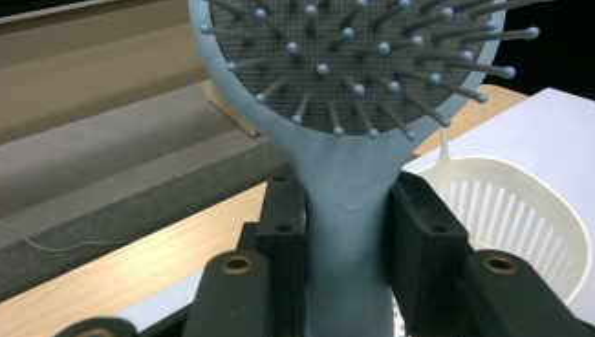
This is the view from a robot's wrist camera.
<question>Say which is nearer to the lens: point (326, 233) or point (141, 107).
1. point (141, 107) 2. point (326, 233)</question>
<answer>2</answer>
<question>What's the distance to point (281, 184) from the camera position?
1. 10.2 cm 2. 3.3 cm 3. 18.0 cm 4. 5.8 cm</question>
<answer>1</answer>
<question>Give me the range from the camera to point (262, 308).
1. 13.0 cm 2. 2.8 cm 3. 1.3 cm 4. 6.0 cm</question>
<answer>4</answer>
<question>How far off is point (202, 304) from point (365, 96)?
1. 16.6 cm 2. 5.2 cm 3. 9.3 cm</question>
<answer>2</answer>
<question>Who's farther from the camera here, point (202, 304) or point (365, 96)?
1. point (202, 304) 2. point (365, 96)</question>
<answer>2</answer>
